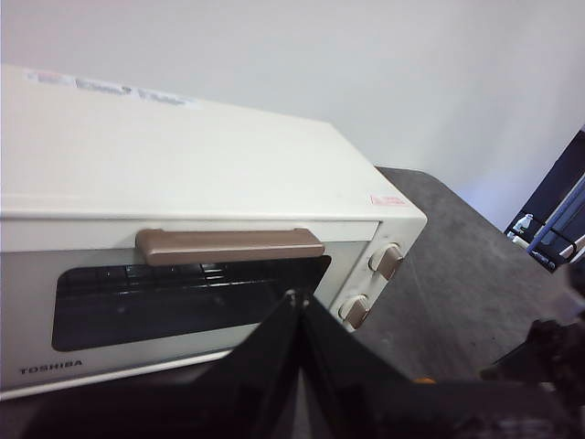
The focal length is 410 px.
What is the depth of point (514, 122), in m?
1.17
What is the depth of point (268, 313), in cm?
40.2
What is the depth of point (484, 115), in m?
1.10
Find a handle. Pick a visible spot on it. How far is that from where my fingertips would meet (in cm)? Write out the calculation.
Where the fingertips would meet: pixel (302, 319), depth ~ 12.3 cm
Handle: pixel (163, 247), depth ~ 24.9 cm
Ahead = object depth - fingertip depth = 24.9 - 12.3 = 12.6 cm
Right of the fingertips ~ -8.3 cm
Down from the fingertips ~ -1.3 cm
Distance = sqrt(ahead**2 + right**2 + down**2) = sqrt(12.6**2 + (-8.3)**2 + (-1.3)**2) = 15.1 cm
